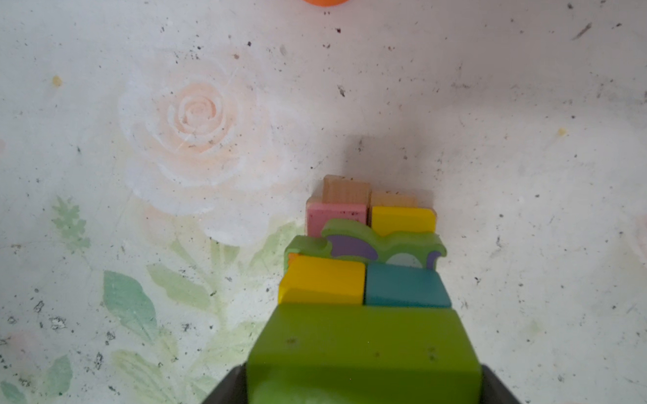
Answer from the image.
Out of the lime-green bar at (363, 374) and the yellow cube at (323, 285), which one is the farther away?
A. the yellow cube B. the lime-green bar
A. the yellow cube
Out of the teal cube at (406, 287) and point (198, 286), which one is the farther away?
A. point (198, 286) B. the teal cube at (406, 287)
A. point (198, 286)
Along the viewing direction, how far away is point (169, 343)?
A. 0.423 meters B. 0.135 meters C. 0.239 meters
C. 0.239 meters
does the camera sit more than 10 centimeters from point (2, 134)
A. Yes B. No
A. Yes
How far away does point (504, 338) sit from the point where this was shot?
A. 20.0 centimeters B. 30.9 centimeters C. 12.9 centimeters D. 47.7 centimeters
A. 20.0 centimeters
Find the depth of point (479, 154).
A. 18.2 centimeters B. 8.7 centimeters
A. 18.2 centimeters
